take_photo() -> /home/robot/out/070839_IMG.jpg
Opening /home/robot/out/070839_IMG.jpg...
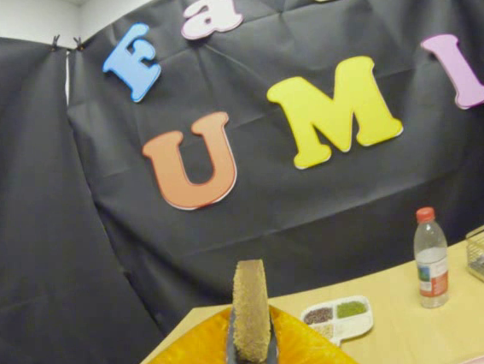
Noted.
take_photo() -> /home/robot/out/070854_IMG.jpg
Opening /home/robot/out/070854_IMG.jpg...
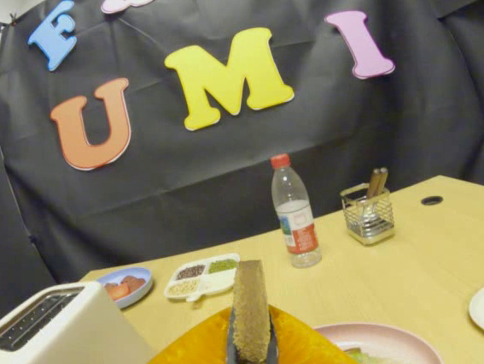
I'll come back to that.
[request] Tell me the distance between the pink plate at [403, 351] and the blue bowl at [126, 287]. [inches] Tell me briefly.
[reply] Close to 22.1in.
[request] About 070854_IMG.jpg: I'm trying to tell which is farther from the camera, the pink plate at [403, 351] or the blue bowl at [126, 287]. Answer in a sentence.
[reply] The blue bowl is farther.
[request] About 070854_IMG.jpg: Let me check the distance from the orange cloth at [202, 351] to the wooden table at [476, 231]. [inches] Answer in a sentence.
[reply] It's about 19.6in.
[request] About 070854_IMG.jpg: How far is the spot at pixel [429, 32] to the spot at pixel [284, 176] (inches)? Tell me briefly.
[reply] approx 36.3in
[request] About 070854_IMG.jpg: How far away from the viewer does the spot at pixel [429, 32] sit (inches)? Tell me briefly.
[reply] Roughly 27.4in from the viewpoint.
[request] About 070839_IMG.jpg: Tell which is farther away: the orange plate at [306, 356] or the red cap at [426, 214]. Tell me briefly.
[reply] The red cap, I'd say.
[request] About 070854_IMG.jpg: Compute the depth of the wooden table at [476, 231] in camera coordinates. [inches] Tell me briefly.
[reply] Around 13.5in.
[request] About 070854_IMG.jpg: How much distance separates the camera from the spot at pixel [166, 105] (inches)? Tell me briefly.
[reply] Depth: 32.5in.
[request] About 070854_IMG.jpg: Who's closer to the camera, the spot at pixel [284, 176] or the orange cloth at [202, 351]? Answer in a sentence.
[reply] The orange cloth at [202, 351] is closest.
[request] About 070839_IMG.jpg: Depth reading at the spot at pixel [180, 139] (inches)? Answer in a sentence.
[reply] The depth is 35.0in.
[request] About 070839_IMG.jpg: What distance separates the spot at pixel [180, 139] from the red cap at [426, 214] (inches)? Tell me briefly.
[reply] Estimated: 29.6in.
